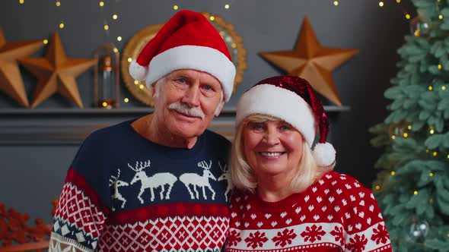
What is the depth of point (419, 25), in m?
3.086
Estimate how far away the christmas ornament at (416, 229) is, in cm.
294.1
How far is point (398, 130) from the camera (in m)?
3.223
